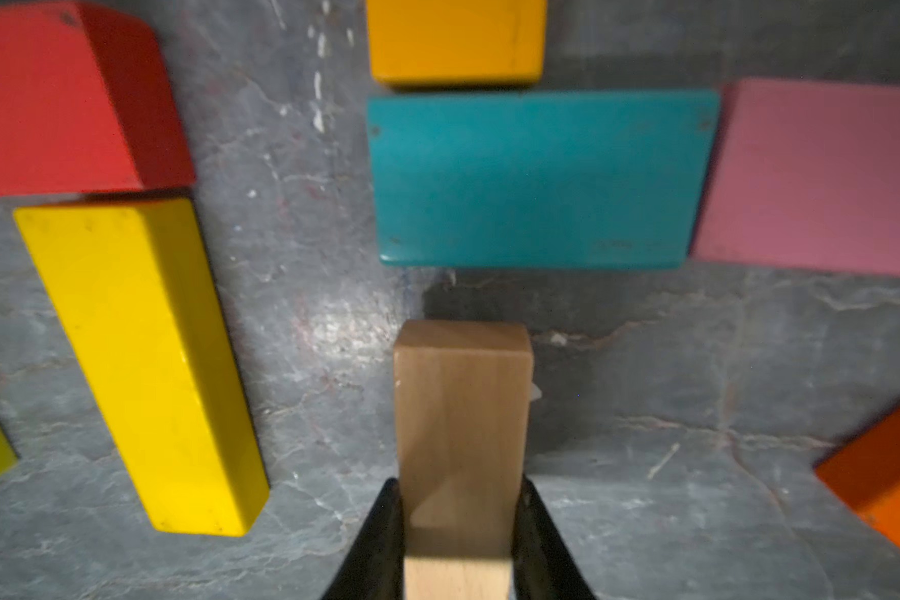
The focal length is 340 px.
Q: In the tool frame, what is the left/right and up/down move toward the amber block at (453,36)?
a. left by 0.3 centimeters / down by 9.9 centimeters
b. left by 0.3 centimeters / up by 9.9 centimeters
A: b
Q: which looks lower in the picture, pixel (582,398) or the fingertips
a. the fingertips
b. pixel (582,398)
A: a
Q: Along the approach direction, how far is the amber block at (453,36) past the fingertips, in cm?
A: 0.6 centimeters
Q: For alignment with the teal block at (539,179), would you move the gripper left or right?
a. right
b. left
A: a
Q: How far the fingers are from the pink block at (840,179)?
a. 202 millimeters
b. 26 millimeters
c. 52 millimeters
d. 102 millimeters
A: d
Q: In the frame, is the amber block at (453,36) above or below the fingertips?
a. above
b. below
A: a
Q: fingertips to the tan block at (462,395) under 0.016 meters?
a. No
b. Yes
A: a
